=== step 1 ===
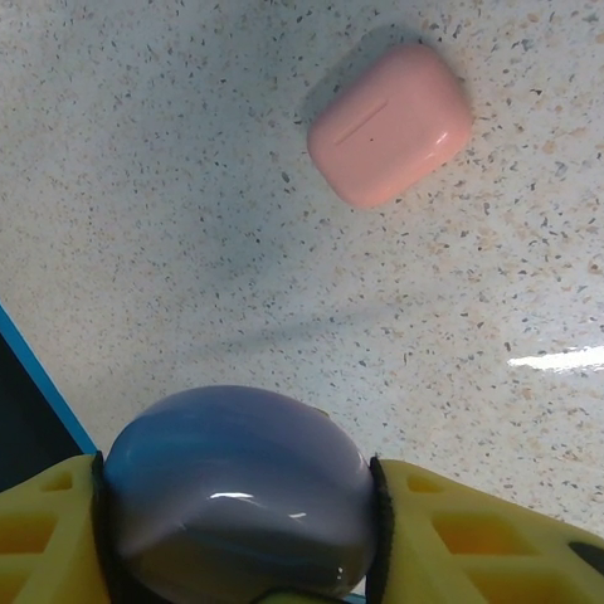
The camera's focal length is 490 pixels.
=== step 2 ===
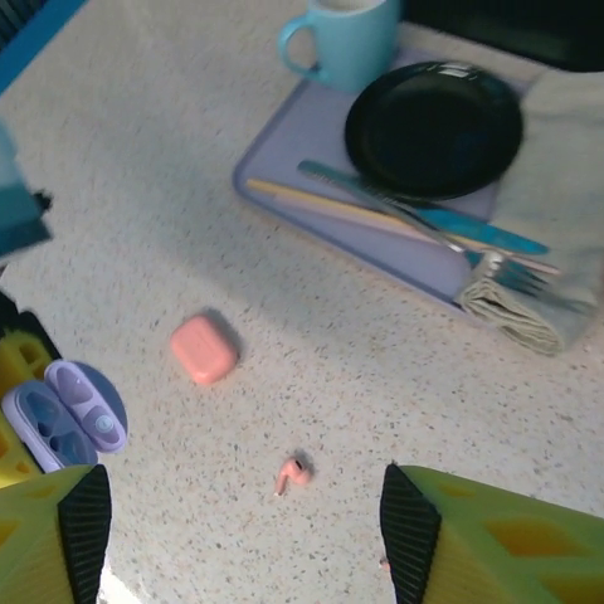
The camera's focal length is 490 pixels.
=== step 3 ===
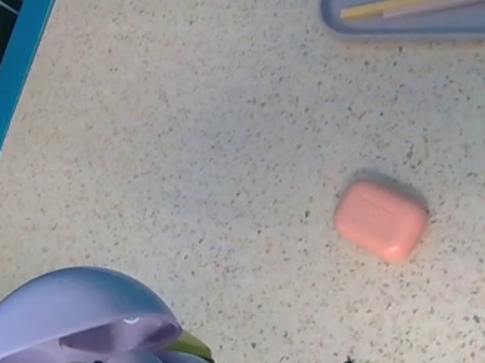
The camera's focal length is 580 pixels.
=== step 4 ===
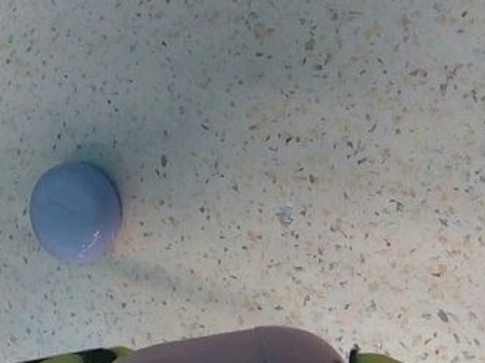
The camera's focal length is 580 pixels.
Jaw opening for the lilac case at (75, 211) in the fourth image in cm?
approximately 4.7 centimetres
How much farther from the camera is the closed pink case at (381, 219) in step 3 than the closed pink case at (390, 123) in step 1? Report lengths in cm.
20.7 centimetres
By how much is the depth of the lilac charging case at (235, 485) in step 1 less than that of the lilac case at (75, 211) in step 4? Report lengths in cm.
20.0 centimetres
